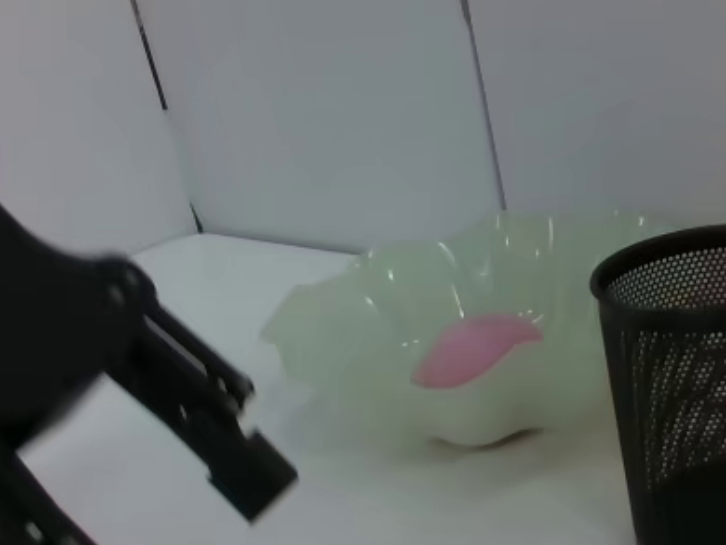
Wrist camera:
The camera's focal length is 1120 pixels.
Compute the norm of the vector from the fruit plate at [389, 326] to the peach at [471, 350]. Roughly is fine. Answer: 12 cm
Is the peach at [471, 350] nearer to the point the photo was taken from than the fruit plate at [389, 326]? (yes/no) Answer: Yes
what is distance of point [430, 445] to the camera
Roughly is fine. Answer: 53 cm
